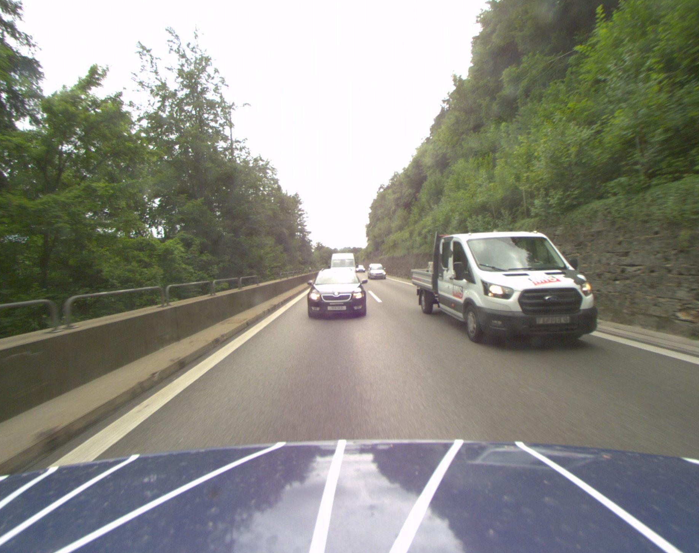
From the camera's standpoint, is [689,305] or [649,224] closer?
[689,305]

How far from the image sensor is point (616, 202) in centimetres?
861

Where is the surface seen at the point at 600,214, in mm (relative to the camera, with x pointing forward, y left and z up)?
(8886, -6378, 1589)

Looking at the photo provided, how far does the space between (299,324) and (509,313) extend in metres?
5.55

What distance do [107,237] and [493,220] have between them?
1581cm

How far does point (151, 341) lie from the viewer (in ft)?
19.0

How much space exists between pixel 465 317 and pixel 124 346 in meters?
6.34

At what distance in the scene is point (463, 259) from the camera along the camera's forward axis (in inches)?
397

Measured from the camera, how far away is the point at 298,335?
8439mm

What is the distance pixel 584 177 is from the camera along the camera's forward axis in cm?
989

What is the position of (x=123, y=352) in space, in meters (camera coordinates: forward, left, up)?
(5.12, 3.38, -1.13)

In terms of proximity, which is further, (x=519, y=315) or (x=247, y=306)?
(x=247, y=306)

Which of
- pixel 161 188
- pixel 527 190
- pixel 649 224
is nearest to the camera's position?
pixel 649 224

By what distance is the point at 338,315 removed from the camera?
1135cm

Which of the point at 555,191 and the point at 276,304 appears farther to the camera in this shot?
the point at 276,304

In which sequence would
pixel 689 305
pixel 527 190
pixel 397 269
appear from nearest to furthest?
pixel 689 305 → pixel 527 190 → pixel 397 269

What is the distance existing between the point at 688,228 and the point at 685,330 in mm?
1897

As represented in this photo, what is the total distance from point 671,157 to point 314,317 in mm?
9053

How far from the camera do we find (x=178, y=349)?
6.70 m

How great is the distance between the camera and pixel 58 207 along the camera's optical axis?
10336 mm

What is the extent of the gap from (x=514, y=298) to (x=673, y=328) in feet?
8.64

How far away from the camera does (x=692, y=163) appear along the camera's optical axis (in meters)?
7.16

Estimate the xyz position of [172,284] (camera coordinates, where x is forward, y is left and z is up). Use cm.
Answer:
(2142, 1114, -46)
